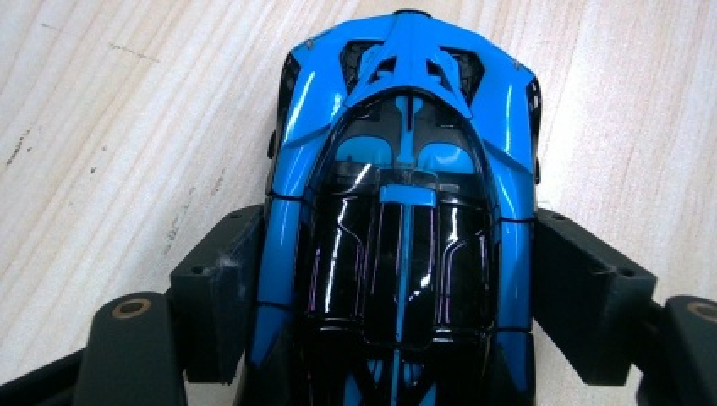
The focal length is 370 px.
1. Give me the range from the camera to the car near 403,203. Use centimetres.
7 cm
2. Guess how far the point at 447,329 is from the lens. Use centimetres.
7 cm
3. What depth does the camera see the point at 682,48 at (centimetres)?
12 cm
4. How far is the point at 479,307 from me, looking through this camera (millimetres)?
72 mm
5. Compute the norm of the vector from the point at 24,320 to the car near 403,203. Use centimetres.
12 cm
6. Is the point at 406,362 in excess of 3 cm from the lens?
yes
